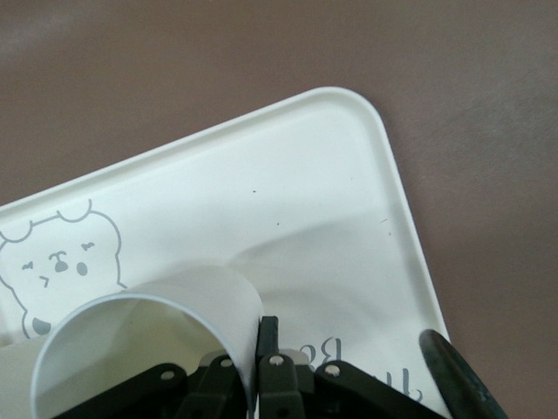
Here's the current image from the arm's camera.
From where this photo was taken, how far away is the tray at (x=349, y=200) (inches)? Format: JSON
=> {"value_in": 8.2}
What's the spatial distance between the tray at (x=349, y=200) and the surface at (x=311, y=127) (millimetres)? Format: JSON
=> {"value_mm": 50}
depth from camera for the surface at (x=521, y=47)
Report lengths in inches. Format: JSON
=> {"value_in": 7.5}
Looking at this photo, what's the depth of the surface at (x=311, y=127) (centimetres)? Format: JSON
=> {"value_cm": 20.8}
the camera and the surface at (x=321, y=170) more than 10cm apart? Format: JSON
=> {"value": true}
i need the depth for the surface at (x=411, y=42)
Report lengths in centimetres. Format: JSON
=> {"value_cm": 19.8}
